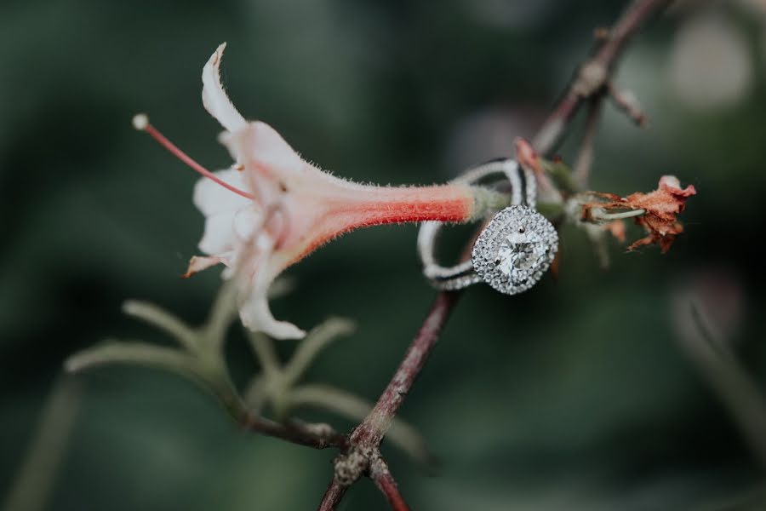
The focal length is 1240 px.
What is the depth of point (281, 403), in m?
0.14
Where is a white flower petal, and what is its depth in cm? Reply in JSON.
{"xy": [260, 301], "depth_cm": 14.5}
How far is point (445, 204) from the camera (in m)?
0.16
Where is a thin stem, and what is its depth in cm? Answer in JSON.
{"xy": [297, 433], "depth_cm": 13.9}
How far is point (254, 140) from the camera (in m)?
0.15
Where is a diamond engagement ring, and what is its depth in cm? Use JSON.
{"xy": [500, 239], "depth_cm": 15.8}
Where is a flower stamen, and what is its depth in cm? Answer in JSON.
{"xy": [181, 155], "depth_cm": 15.8}
